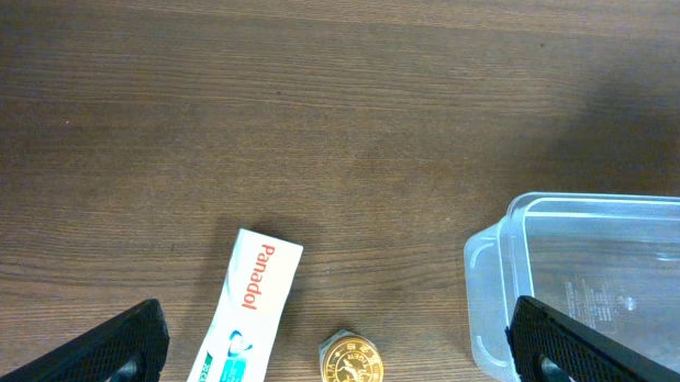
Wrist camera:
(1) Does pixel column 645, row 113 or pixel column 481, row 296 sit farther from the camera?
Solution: pixel column 645, row 113
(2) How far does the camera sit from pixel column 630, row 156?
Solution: 36.1 cm
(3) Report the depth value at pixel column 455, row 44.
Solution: 38.4 cm
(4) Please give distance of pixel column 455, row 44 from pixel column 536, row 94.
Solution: 10.1 cm
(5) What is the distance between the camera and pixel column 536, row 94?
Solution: 37.4 cm
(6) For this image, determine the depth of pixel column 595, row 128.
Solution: 36.8 cm
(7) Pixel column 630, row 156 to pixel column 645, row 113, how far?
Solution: 6.2 cm
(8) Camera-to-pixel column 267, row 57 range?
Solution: 35.5 cm
